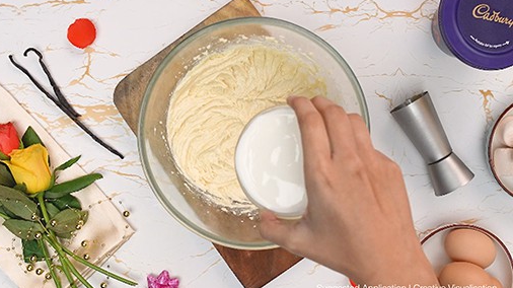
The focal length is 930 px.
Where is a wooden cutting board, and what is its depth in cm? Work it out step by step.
Pixel: (130, 108)
Opposite edges: (166, 47), (260, 286)
Span in pixels = sqrt((260 - 166)^2 + (286 - 47)^2) = 257 px
Physical span: about 27.4 cm
Depth = focal length * physical span / span in pixels = 930 * 27.4 / 257 = 99.2 cm
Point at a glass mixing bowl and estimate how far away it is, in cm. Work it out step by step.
Pixel: (158, 109)
Opposite edges: (166, 208), (292, 23)
Span in pixels = sqrt((292 - 166)^2 + (208 - 23)^2) = 224 px
Physical span: about 22.7 cm
Depth = focal length * physical span / span in pixels = 930 * 22.7 / 224 = 94.2 cm
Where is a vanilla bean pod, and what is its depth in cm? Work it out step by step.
Pixel: (60, 98)
Opposite edges: (11, 55), (121, 158)
Span in pixels = sqrt((121 - 11)^2 + (158 - 55)^2) = 151 px
Physical span: about 16.7 cm
Depth = focal length * physical span / span in pixels = 930 * 16.7 / 151 = 102.9 cm
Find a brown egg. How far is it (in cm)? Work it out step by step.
Pixel: (470, 246)
Opposite edges: (445, 238), (495, 255)
Span in pixels = sqrt((495 - 445)^2 + (255 - 238)^2) = 53 px
Physical span: about 5.5 cm
Depth = focal length * physical span / span in pixels = 930 * 5.5 / 53 = 96.5 cm
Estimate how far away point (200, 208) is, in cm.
96.5
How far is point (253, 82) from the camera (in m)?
0.95
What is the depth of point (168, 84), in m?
0.96
